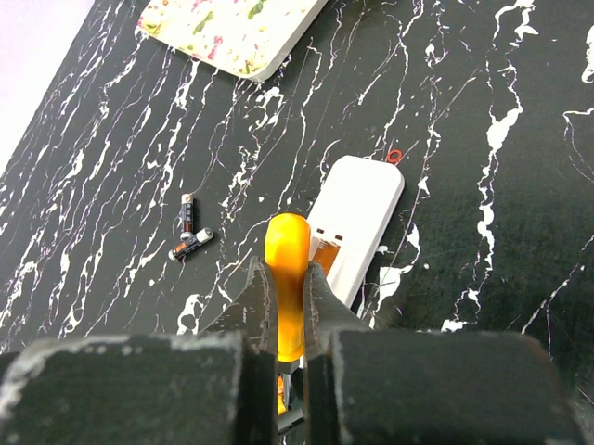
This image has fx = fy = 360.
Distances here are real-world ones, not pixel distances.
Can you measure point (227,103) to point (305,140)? Roughly 0.112 m.
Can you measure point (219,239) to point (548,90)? Roughly 0.241 m.
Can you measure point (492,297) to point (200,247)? Roughly 0.215 m.
